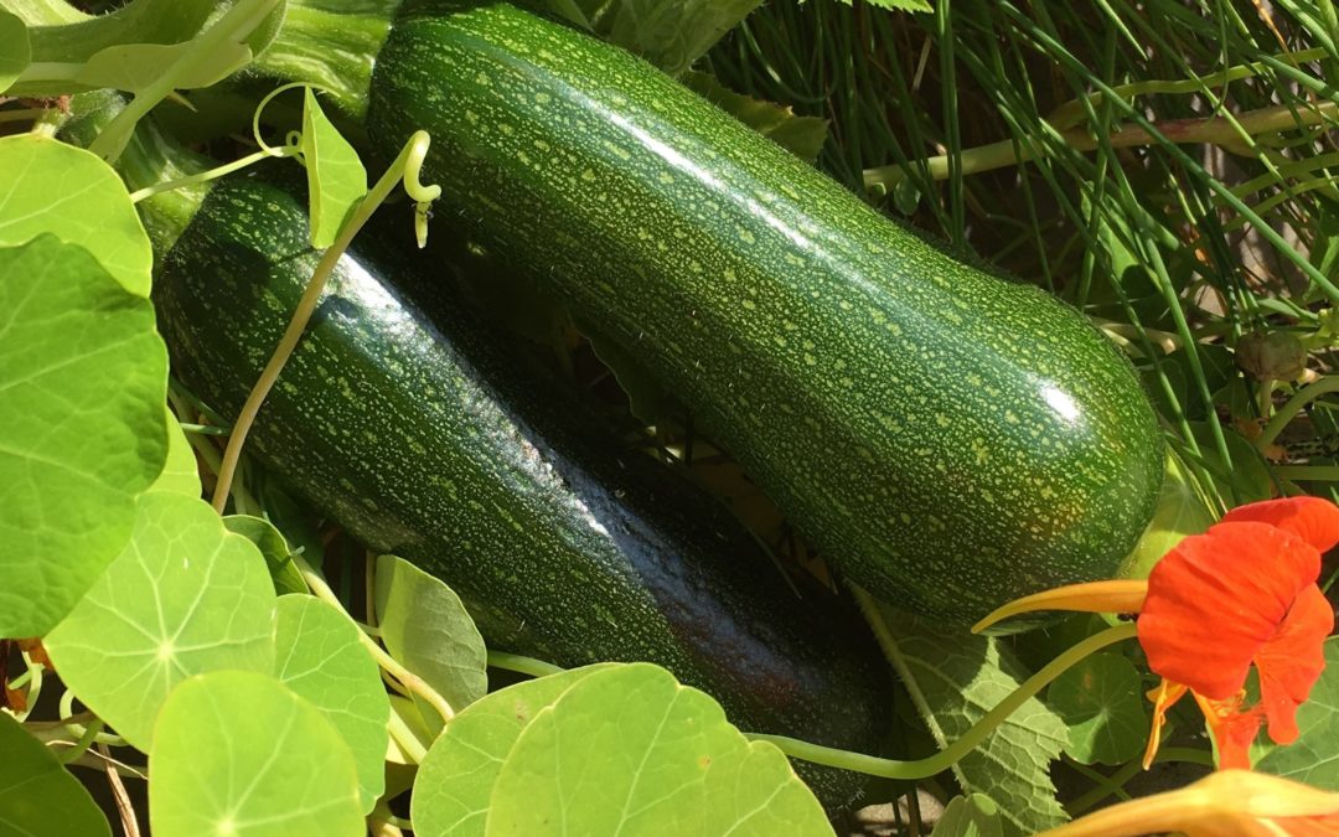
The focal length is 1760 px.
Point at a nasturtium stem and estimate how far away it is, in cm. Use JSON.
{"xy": [968, 738], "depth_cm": 54.9}
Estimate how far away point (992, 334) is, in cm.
64.5
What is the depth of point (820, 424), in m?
0.642
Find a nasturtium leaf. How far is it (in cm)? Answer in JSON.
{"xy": [646, 768], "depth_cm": 48.2}
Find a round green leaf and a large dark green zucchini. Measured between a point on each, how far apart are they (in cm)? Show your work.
Round green leaf: pixel (166, 615), depth ≈ 49.8 cm
Large dark green zucchini: pixel (502, 482), depth ≈ 65.6 cm
Offset across the image ≈ 8.6 cm
Depth offset = 65.6 − 49.8 = 15.8 cm
Distance = √(offset across the image² + depth offset²) = √(8.6² + 15.8²) = 18.0 cm
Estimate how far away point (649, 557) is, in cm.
67.1
